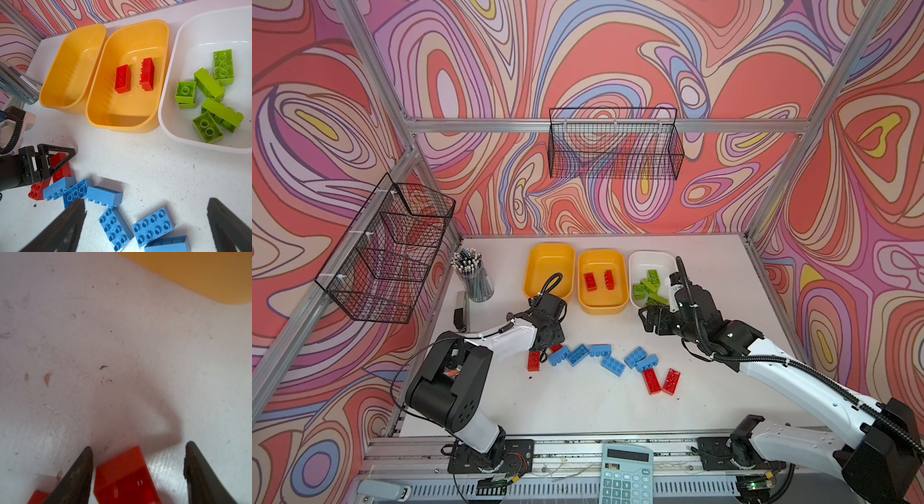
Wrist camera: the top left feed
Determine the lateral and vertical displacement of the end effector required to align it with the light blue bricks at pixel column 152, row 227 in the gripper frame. To point right at the light blue bricks at pixel column 152, row 227, I need to shift 1.5 cm right and 15.3 cm down.
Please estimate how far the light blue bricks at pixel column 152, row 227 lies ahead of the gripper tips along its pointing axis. The forward distance from the fingertips along the gripper's pointing direction to the light blue bricks at pixel column 152, row 227 is 7.3 cm.
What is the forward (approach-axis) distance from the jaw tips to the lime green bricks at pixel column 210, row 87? The axial distance from the jaws to the lime green bricks at pixel column 210, row 87 is 19.0 cm.
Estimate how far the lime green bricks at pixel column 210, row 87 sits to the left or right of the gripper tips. The arm's lateral step to align the jaws with the lime green bricks at pixel column 210, row 87 is 12.0 cm right.
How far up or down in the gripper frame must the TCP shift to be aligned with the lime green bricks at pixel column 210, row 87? The gripper's vertical error to the lime green bricks at pixel column 210, row 87, expressed in its own frame, is 3.1 cm up.
